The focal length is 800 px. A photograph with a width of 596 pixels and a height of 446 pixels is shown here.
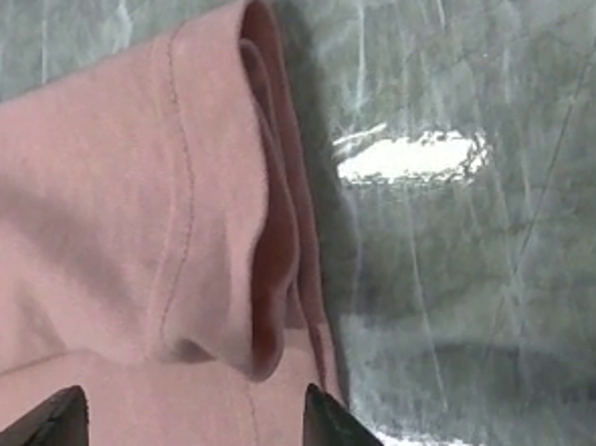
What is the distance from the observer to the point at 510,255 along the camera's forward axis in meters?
0.155

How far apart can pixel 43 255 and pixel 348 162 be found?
76 millimetres

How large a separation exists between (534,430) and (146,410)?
100 mm

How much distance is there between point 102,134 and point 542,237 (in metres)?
0.101

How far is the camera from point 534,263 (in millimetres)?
153

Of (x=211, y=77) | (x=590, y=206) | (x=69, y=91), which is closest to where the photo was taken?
(x=590, y=206)

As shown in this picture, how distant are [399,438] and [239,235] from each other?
5.6cm

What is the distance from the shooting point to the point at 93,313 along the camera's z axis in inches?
6.75

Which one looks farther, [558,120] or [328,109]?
[328,109]

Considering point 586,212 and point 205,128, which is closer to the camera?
point 586,212

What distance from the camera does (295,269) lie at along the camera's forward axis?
0.560 feet

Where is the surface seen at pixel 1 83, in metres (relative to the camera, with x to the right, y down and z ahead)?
(-0.084, -0.040, 0.224)

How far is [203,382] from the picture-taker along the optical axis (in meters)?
0.194

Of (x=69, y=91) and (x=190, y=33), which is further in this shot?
(x=69, y=91)

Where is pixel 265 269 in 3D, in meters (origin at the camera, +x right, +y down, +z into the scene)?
(-0.007, 0.009, 0.161)

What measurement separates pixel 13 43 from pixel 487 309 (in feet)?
0.483

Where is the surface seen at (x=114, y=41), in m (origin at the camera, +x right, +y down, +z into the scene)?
(-0.046, -0.045, 0.201)

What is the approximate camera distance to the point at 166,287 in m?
0.161

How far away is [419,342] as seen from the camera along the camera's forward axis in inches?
6.51

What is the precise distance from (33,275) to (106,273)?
0.090ft

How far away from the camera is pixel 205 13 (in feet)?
0.574

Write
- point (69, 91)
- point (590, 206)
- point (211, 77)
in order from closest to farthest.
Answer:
point (590, 206)
point (211, 77)
point (69, 91)

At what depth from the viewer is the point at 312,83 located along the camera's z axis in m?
0.173
